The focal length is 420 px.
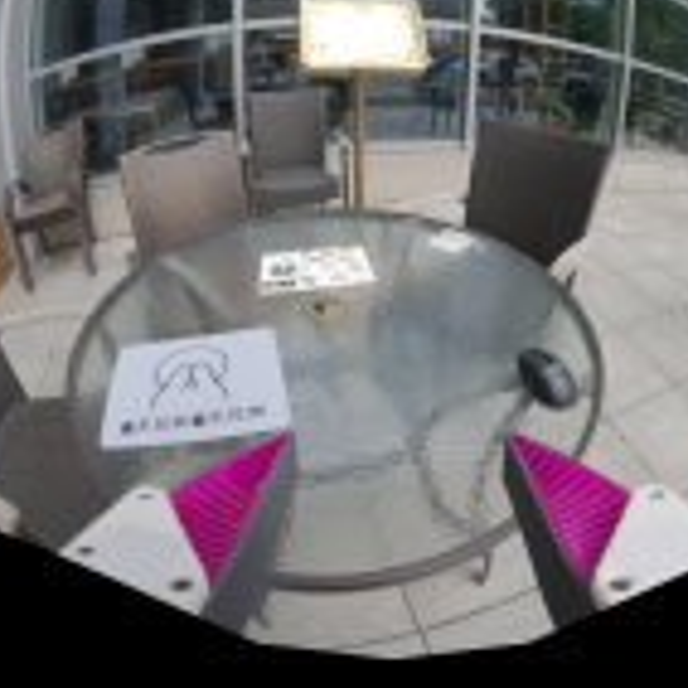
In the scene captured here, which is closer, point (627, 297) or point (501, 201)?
point (501, 201)

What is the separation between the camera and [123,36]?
7.372ft

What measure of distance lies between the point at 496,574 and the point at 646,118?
4.548m

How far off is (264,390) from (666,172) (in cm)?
487.8

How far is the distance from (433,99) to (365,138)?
0.649 metres

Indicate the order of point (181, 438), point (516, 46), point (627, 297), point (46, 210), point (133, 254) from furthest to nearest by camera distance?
point (516, 46) → point (46, 210) → point (627, 297) → point (133, 254) → point (181, 438)

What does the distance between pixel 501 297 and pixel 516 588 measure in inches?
32.48

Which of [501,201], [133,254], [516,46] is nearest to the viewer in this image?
[133,254]

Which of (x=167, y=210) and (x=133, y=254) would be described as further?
(x=167, y=210)

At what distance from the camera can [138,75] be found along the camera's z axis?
8.281 ft

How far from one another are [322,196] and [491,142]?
1.215 m

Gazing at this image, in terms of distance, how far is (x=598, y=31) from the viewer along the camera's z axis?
2.538 m

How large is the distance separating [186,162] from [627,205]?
3.725 meters

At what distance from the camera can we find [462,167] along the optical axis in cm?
317.1

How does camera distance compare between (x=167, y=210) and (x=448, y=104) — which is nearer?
(x=167, y=210)

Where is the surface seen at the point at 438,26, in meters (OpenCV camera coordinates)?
(0.657, -2.349, 2.459)

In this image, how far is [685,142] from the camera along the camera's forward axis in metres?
3.314

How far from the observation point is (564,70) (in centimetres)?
282.6

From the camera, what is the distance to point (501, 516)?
0.399 m

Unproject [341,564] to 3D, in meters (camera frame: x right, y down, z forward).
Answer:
(-0.008, 0.218, 0.375)

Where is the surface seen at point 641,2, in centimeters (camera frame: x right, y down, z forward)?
(287.9, -325.0, 227.9)

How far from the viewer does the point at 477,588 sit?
97.2 centimetres

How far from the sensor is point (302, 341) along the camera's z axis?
2.151 feet
